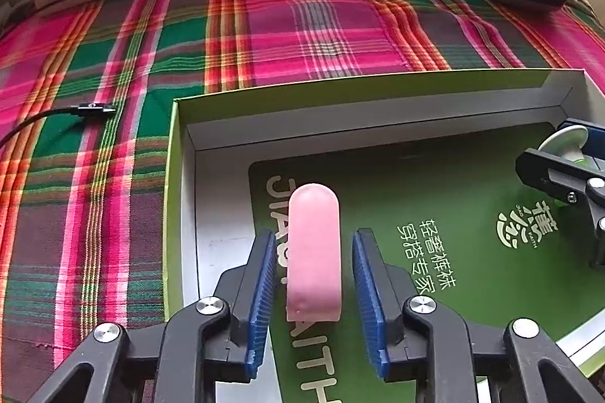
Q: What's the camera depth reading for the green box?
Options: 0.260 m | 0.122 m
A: 0.122 m
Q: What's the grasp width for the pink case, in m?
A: 0.018 m
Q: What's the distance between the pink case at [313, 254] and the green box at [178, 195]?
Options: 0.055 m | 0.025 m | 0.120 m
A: 0.055 m
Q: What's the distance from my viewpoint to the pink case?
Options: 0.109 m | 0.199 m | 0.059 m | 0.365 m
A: 0.109 m
